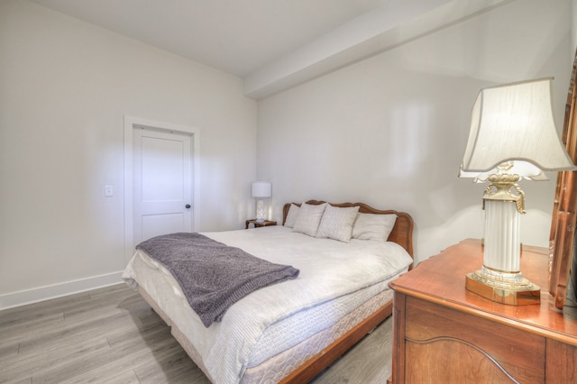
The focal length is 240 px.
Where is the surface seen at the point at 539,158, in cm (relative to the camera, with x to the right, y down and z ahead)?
(75, -10, 73)

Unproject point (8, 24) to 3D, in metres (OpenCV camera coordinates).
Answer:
(-2.79, -1.67, 2.44)

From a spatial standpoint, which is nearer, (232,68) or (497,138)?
(497,138)

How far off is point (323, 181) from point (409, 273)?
2400 mm

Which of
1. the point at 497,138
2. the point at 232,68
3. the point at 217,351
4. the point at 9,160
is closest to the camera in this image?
the point at 497,138

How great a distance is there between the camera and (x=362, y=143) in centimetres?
301

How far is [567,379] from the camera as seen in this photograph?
2.13ft

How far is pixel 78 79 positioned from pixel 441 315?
3.94m

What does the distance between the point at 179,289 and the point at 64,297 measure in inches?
86.5

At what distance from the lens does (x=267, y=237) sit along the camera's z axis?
110 inches

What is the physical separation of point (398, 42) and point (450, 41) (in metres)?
0.51

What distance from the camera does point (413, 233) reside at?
2580mm

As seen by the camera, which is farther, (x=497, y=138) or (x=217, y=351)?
(x=217, y=351)

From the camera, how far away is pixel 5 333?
6.66ft

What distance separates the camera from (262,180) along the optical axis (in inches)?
174

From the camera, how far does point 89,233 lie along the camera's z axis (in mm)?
2922

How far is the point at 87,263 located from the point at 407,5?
14.4ft

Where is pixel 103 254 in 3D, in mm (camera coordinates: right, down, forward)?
(-2284, 772, 3020)

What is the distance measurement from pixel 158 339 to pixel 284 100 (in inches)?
138

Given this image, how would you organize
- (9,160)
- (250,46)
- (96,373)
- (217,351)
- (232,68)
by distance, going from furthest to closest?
(232,68), (250,46), (9,160), (96,373), (217,351)

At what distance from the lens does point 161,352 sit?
180 centimetres

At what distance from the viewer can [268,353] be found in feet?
3.82

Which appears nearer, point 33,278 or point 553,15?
point 553,15
